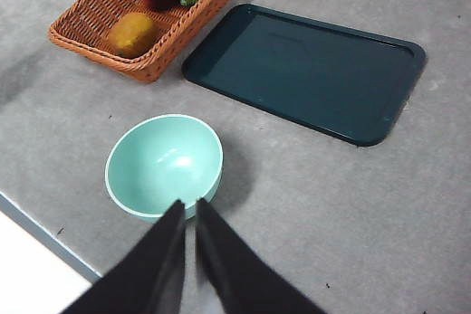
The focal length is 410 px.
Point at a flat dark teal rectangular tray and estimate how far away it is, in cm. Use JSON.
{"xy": [308, 71], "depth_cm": 50.3}
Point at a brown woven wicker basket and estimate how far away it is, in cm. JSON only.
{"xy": [119, 7], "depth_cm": 64.8}
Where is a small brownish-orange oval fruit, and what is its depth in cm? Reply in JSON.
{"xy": [133, 34], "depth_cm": 54.7}
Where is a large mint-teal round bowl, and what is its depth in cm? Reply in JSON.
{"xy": [164, 163], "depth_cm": 45.3}
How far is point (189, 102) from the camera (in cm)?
51.8
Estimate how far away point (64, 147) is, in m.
0.515
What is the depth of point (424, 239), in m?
0.358
